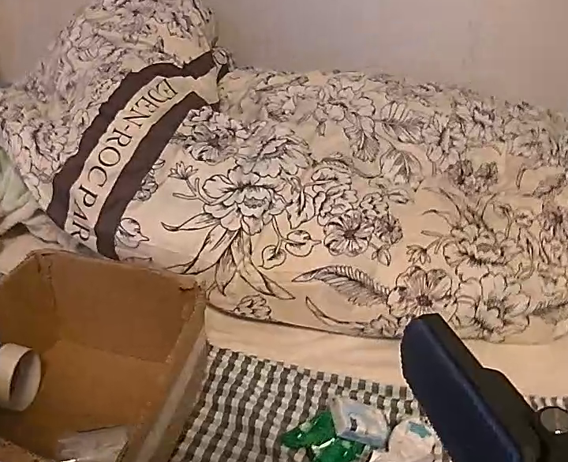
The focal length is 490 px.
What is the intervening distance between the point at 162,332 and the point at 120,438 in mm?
164

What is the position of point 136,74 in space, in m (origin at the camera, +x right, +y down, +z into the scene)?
(-0.242, -0.258, 0.752)

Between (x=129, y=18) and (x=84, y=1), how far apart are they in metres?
0.631

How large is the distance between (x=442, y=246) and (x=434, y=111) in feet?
0.975

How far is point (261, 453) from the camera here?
0.510 meters

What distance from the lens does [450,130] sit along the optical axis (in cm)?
84.8

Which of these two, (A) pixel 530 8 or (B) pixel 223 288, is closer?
(B) pixel 223 288

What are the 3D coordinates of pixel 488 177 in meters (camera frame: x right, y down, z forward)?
(0.369, -0.085, 0.816)

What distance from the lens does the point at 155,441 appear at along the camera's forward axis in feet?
1.301

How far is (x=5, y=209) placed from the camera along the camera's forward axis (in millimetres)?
762

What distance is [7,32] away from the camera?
1480 mm

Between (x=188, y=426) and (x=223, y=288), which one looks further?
(x=223, y=288)

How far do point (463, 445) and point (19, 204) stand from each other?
0.843 meters

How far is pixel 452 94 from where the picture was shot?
0.924m

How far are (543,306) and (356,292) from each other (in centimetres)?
30.1

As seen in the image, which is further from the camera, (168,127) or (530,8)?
(530,8)

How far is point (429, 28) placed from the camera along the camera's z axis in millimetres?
1171

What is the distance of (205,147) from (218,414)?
387 mm

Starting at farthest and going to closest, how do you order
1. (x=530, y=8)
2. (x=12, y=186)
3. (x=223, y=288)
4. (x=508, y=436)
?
(x=530, y=8)
(x=12, y=186)
(x=223, y=288)
(x=508, y=436)

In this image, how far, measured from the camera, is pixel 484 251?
2.269 ft

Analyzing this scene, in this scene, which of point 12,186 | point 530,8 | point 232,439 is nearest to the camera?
point 232,439

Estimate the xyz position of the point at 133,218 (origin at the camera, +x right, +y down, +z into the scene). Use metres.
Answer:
(-0.213, -0.016, 0.671)

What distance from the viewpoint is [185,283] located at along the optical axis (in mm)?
532
